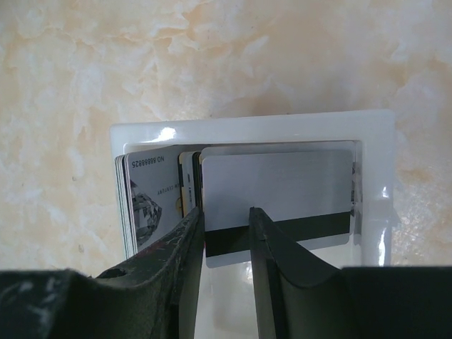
Along the gripper's pointing direction, the white VIP card at [295, 184] lies ahead of the fingertips by 0.017 metres.
For the fingers to line up with the white VIP card at [295, 184], the hand should shift 0.035 metres right.
